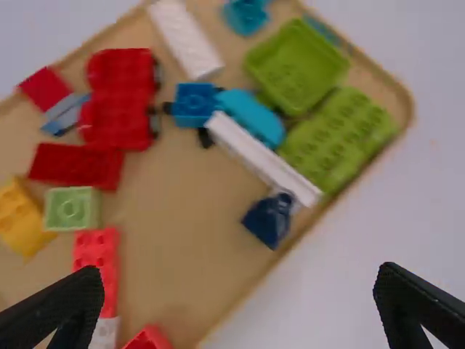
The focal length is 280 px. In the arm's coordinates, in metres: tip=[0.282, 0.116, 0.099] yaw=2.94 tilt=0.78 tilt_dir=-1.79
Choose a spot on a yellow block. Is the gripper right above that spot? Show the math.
Yellow block: at (20, 218)
Going straight down, the gripper lands at: (237, 275)
Gap right in the picture ≈ -0.166 m
Gap up in the picture ≈ 0.042 m
Picture right, in the arm's axes = (cos(yaw), sin(yaw)) = (cos(2.94), sin(2.94)) = (-0.980, 0.200)
Picture up, in the arm's axes = (-sin(yaw), cos(yaw)) = (-0.200, -0.980)
Move = gap right * picture right + gap up * picture up = -0.166 * (-0.980, 0.200) + 0.042 * (-0.200, -0.980) = (0.154, -0.074) m
Target = tip + move = (0.282, 0.116) + (0.154, -0.074) = (0.436, 0.042) m
Length of the move = sqrt(0.154^2 + (-0.074)^2) = 0.171 m
Lined up (within 0.02 m)? 0.171 >= 0.02, so no
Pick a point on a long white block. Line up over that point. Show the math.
Long white block: at (259, 153)
Going straight down, the gripper lands at: (237, 275)
Gap right in the picture ≈ 0.016 m
Gap up in the picture ≈ 0.085 m
Picture right, in the arm's axes = (cos(yaw), sin(yaw)) = (cos(2.94), sin(2.94)) = (-0.980, 0.200)
Picture up, in the arm's axes = (-sin(yaw), cos(yaw)) = (-0.200, -0.980)
Move = gap right * picture right + gap up * picture up = 0.016 * (-0.980, 0.200) + 0.085 * (-0.200, -0.980) = (-0.033, -0.080) m
Target = tip + move = (0.282, 0.116) + (-0.033, -0.080) = (0.249, 0.036) m
Length of the move = sqrt((-0.033)^2 + (-0.080)^2) = 0.087 m
Lined up to begin with (within 0.02 m)? 0.087 >= 0.02, so no
